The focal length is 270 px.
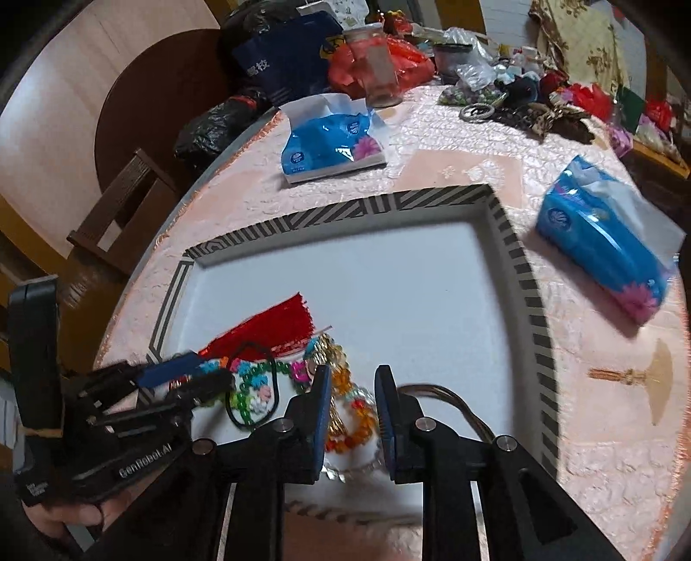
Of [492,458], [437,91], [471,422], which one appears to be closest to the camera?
[492,458]

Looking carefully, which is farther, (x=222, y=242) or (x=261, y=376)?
(x=222, y=242)

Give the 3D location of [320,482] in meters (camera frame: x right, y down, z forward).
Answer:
(-0.018, 0.118, 0.149)

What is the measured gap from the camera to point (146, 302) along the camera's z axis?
326 mm

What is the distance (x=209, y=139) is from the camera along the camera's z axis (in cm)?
60.0

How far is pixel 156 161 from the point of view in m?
0.638

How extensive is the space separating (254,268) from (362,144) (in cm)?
18.8

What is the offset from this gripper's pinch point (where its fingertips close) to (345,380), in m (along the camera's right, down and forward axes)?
(-0.002, 0.012, 0.040)

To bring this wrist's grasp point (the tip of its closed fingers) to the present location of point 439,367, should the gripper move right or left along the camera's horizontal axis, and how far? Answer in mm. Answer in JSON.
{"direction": "right", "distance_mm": 59}

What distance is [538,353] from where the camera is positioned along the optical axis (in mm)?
124

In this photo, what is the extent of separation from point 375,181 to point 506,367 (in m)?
0.234

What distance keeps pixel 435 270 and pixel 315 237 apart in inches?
4.69

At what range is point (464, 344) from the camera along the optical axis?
0.542 ft

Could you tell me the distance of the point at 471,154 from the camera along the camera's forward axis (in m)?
0.260

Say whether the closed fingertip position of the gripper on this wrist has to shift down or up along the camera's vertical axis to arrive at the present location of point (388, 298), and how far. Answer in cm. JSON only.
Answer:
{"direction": "up", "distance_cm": 4.2}

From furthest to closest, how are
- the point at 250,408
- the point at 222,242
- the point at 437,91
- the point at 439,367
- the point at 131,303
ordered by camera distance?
the point at 437,91
the point at 131,303
the point at 222,242
the point at 250,408
the point at 439,367

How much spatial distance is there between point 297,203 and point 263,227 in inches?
3.13

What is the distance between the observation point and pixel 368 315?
0.198m

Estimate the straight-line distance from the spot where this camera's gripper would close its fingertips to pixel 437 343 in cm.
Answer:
7.4

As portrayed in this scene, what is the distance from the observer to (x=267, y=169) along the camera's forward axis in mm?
380

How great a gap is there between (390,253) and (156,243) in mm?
445

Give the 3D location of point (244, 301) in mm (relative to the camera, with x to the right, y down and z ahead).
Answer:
(-100, -4, 246)

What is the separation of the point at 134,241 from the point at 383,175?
31.14 inches

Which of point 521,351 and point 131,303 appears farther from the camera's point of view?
point 131,303

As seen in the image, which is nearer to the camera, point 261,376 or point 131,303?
point 261,376

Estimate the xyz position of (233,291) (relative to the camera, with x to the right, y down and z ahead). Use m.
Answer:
(-0.118, -0.015, 0.258)

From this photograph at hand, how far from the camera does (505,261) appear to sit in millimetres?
169
